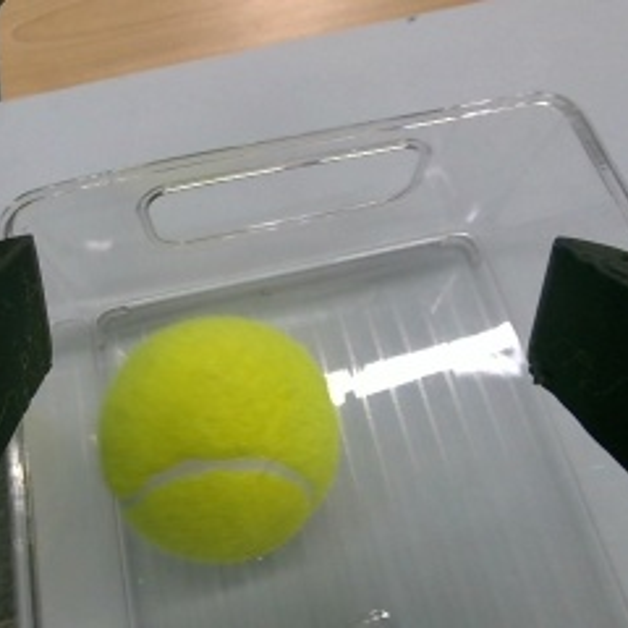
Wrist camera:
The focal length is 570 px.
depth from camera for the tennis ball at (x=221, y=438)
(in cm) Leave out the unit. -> 13.9
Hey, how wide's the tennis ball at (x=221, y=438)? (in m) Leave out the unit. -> 0.064
